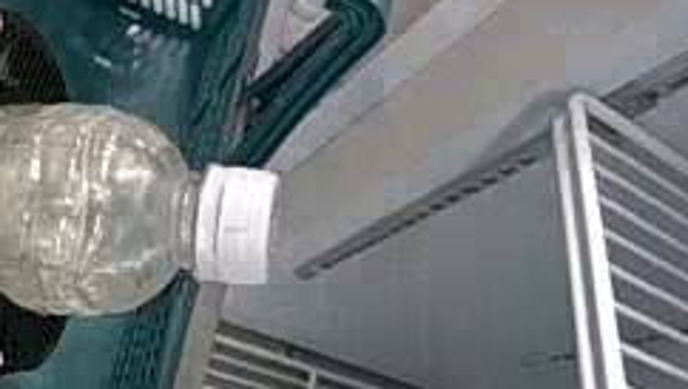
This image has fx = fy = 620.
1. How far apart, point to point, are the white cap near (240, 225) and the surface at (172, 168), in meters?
roughly 0.024 meters
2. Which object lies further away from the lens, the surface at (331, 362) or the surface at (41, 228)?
the surface at (331, 362)
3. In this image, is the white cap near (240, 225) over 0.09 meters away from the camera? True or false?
true
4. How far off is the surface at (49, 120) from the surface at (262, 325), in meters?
roughly 0.526 meters
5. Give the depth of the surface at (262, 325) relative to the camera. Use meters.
roughly 0.640 meters
